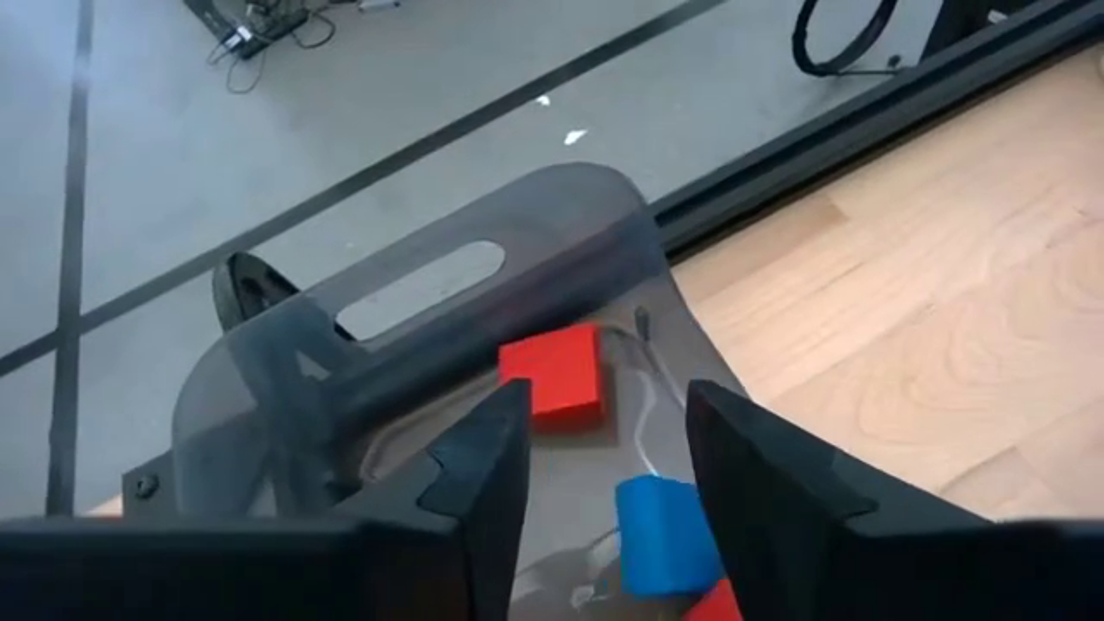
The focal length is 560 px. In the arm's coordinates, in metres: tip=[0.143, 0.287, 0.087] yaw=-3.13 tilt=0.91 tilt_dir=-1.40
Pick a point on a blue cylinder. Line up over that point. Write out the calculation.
Blue cylinder: at (664, 535)
Going straight down, the gripper lands at: (634, 492)
Gap right in the image ≈ 0.007 m
Gap up in the image ≈ -0.012 m
Image right, in the arm's axes = (cos(yaw), sin(yaw)) = (cos(-3.13), sin(-3.13)) = (-1.000, -0.012)
Image up, in the arm's axes = (-sin(yaw), cos(yaw)) = (0.012, -1.000)
Move = gap right · image right + gap up · image up = 0.007 · (-1.000, -0.012) + (-0.012) · (0.012, -1.000) = (-0.007, 0.012) m
Goal = tip + move = (0.143, 0.287) + (-0.007, 0.012) = (0.136, 0.299) m
Distance to move = √((-0.007)² + 0.012²) = 0.014 m
Lined up before the move (within 0.02 m)? 0.014 < 0.02, so yes
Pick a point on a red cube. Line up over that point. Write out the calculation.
Red cube: at (556, 375)
Going straight down, the gripper lands at: (634, 492)
Gap right in the image ≈ -0.025 m
Gap up in the image ≈ 0.042 m
Image right, in the arm's axes = (cos(yaw), sin(yaw)) = (cos(-3.13), sin(-3.13)) = (-1.000, -0.012)
Image up, in the arm's axes = (-sin(yaw), cos(yaw)) = (0.012, -1.000)
Move = gap right · image right + gap up · image up = -0.025 · (-1.000, -0.012) + 0.042 · (0.012, -1.000) = (0.026, -0.042) m
Goal = tip + move = (0.143, 0.287) + (0.026, -0.042) = (0.169, 0.245) m
Distance to move = √(0.026² + (-0.042)²) = 0.049 m
Lined up before the move (within 0.02 m)? 0.049 ≥ 0.02, so no
